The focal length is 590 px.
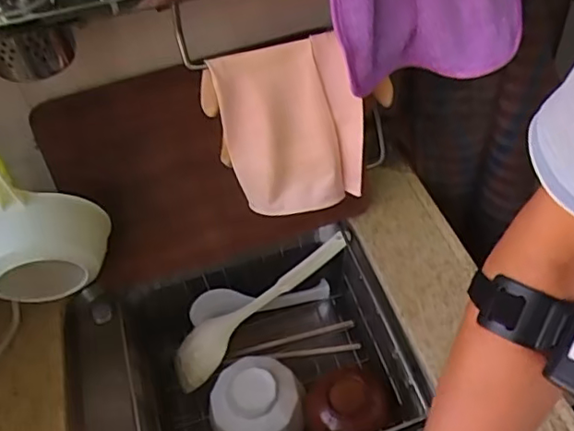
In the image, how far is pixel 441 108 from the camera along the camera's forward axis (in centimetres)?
73.0

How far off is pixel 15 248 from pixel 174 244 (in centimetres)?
19.4

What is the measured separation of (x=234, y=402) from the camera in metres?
0.702

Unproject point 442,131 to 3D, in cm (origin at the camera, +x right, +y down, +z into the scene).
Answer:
(20.3, -10.9, 76.0)

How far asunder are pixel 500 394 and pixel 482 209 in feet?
1.693

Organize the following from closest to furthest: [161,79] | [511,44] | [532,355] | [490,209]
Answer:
[532,355] → [511,44] → [161,79] → [490,209]

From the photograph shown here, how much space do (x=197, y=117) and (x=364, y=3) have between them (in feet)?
0.909

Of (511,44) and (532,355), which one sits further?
(511,44)

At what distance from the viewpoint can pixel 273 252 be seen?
0.814 m

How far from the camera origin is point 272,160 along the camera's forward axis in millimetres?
620

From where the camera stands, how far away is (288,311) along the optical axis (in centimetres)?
84.0

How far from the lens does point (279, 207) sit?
2.042 ft

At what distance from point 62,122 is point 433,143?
0.461m

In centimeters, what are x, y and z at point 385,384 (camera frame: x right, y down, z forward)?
(11.7, 20.0, 69.6)

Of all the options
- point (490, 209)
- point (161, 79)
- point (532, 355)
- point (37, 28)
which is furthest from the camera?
point (490, 209)

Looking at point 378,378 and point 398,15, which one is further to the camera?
point 378,378

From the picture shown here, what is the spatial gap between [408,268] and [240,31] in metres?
0.344

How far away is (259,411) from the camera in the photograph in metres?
0.699

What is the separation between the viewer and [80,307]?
2.490 feet

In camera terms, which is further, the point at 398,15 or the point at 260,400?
the point at 260,400

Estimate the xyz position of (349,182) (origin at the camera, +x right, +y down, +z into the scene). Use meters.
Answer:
(0.065, -0.035, 0.616)

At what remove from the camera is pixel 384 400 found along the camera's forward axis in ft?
2.246

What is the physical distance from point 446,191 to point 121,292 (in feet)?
1.519
